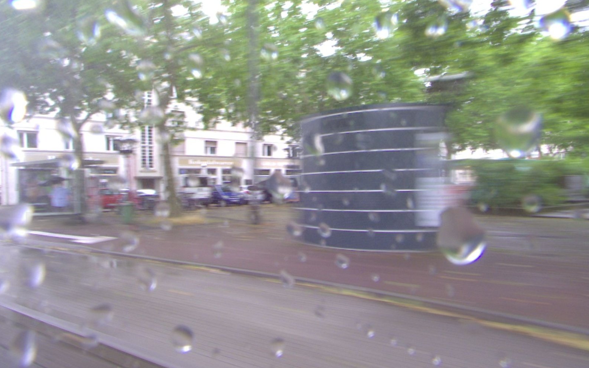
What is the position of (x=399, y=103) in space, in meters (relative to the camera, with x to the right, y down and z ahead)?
(1.96, -1.44, 6.90)

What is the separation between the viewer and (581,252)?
681 centimetres

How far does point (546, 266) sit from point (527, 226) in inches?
221

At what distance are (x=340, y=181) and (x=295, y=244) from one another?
2.15 m

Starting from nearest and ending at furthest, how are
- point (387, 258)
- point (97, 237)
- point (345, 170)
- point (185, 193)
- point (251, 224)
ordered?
point (387, 258), point (345, 170), point (97, 237), point (251, 224), point (185, 193)

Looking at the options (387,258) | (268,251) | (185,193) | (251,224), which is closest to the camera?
(387,258)

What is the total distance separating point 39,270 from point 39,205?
1054 centimetres

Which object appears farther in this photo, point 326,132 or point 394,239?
point 326,132

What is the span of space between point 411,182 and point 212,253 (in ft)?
14.8

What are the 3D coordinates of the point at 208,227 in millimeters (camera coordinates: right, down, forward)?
(-2910, 1435, 12410)

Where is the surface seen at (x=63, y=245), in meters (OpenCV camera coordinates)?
(-6.44, 1.64, 10.14)

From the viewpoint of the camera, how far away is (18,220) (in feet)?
54.1

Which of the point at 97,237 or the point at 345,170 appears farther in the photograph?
the point at 97,237

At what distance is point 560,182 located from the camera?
1650 cm

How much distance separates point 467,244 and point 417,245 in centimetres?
204

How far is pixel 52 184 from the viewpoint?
13.7m

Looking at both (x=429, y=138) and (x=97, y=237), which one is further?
(x=97, y=237)

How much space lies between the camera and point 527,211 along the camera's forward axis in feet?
42.0

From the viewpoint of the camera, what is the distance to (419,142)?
6.81 m

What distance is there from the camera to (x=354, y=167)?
7075 mm

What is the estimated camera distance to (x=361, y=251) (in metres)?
7.05

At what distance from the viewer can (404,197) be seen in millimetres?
6830

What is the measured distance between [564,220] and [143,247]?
12.8 m
